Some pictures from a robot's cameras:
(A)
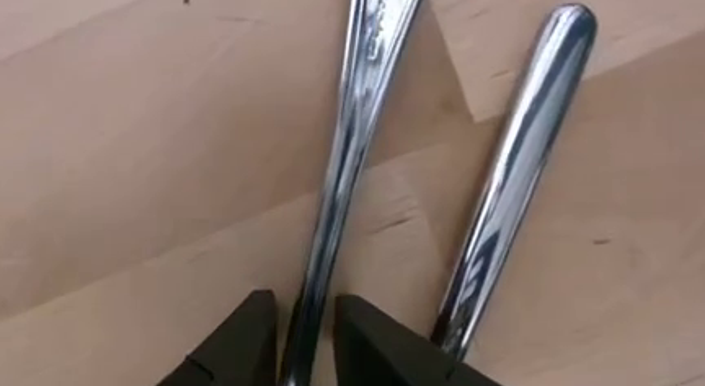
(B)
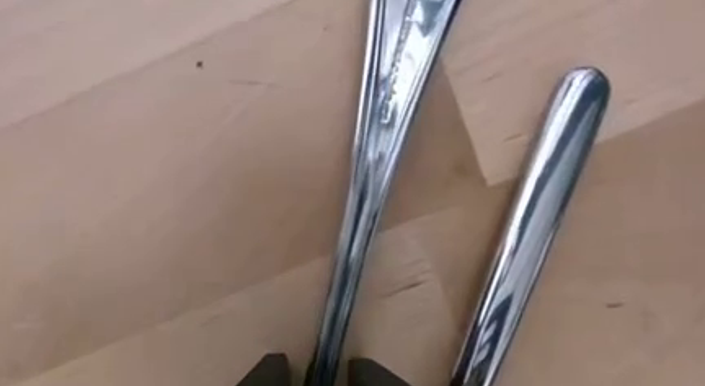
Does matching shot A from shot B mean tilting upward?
No.

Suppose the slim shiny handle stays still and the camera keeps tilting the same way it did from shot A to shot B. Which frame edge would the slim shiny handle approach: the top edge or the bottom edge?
The bottom edge.

